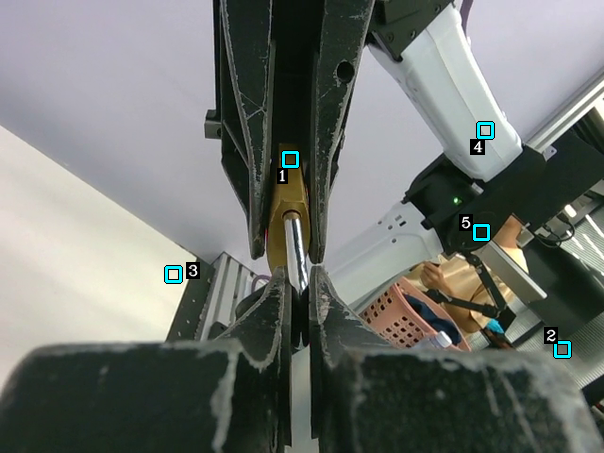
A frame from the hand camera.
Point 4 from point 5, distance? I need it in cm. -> 11.0 centimetres
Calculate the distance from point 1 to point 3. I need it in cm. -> 49.0 centimetres
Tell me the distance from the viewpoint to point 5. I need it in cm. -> 39.0 centimetres
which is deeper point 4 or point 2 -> point 2
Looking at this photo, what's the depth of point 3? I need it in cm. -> 59.0 centimetres
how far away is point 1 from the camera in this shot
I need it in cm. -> 15.8 centimetres
